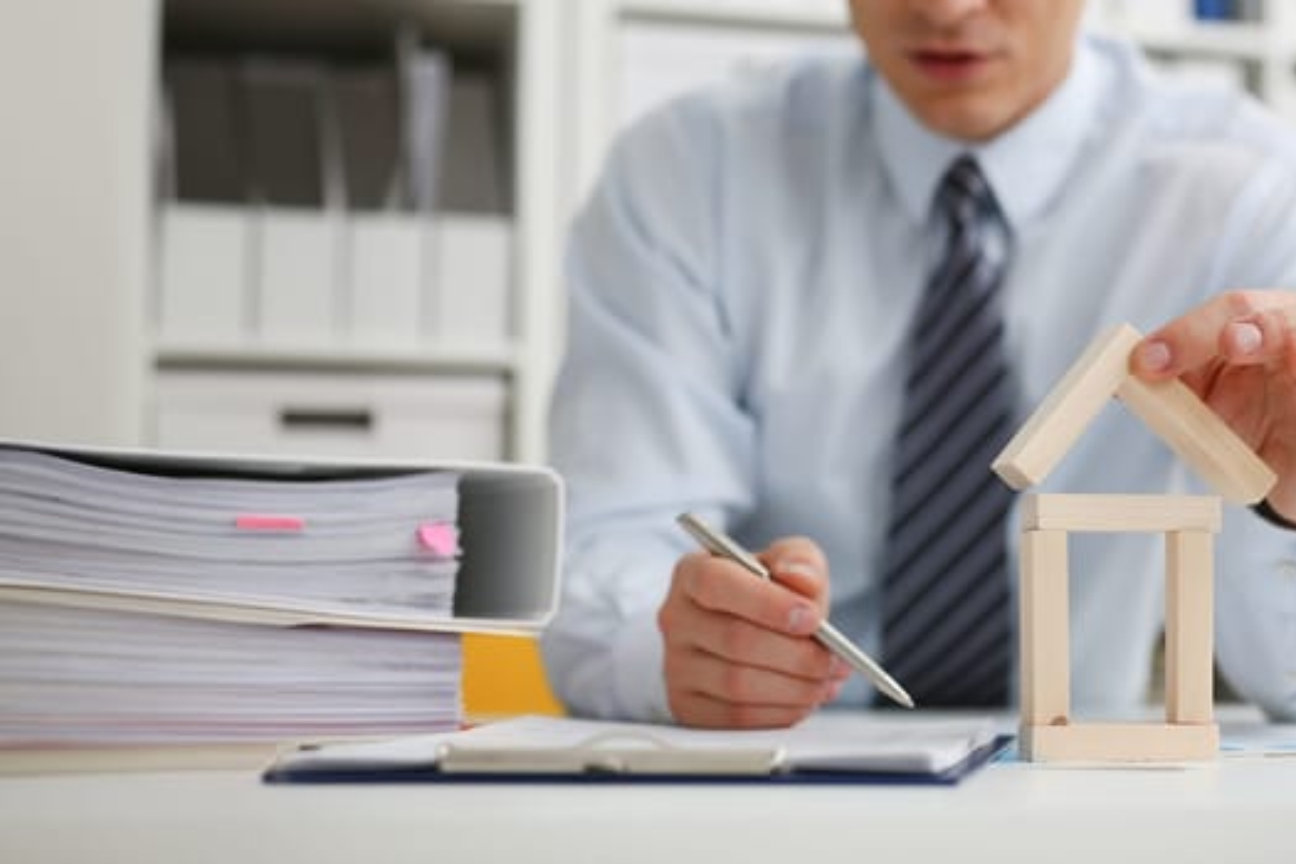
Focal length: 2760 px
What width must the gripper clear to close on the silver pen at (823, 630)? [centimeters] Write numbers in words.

One centimetre.

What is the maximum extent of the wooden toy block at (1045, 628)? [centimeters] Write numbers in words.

Eight centimetres.

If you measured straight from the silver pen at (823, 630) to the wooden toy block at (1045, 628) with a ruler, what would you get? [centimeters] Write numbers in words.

Fifteen centimetres.

